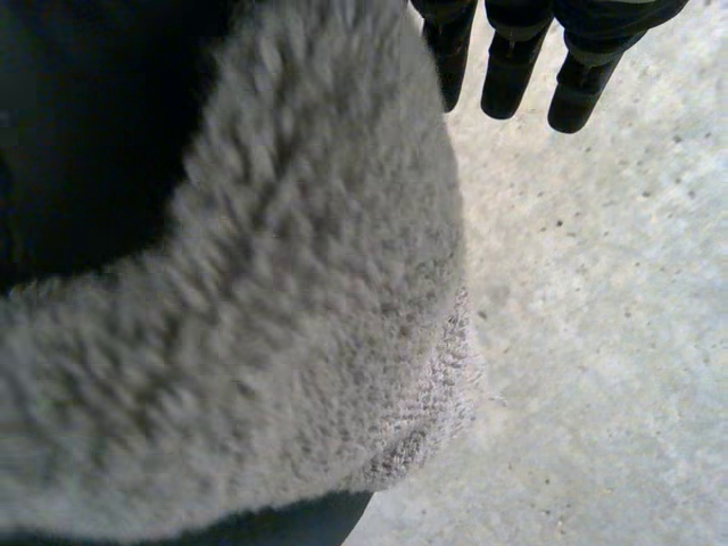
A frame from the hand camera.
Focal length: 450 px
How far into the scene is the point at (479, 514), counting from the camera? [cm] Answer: ~56.0 centimetres
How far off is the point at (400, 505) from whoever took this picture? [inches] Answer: ~22.1 inches
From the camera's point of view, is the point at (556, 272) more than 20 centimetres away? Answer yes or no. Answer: yes
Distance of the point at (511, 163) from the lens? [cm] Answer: ~53.5 centimetres
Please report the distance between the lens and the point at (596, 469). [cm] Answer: ~55.1 centimetres
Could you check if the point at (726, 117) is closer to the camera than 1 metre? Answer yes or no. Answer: yes
